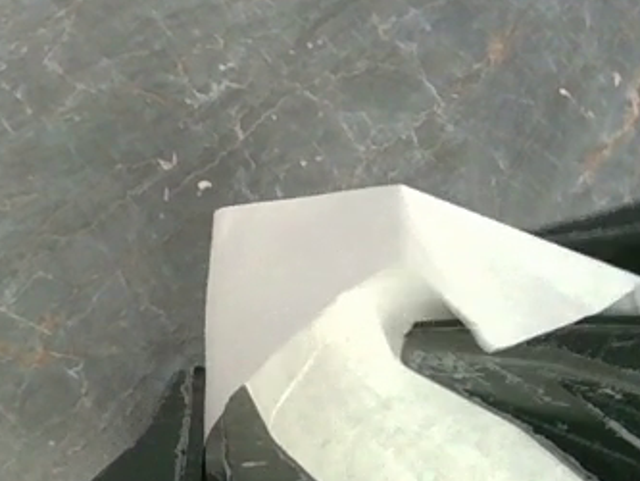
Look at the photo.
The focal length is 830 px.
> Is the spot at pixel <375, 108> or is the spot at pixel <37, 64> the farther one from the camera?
the spot at pixel <375, 108>
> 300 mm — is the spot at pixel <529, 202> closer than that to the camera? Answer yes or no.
no
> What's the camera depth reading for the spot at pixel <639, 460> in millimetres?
160 mm
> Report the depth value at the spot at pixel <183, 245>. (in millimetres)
467 mm
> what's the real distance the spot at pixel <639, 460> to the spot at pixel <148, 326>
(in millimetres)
327 mm
